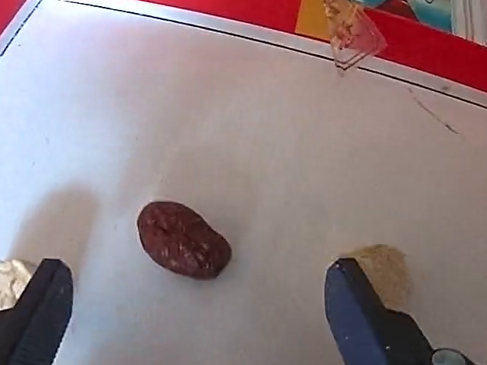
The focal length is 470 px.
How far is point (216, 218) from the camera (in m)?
0.148
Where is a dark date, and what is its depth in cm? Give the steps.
Pixel: (173, 233)
Edges: (144, 207), (217, 275)
Span in pixels = √((217 - 144)² + (275 - 207)²) = 100 px
True span ≈ 2.9 cm
Distance from the camera = focal length × true span / span in pixels = 470 × 2.9 / 100 = 13.6 cm
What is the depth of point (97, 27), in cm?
19.2
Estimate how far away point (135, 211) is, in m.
0.150
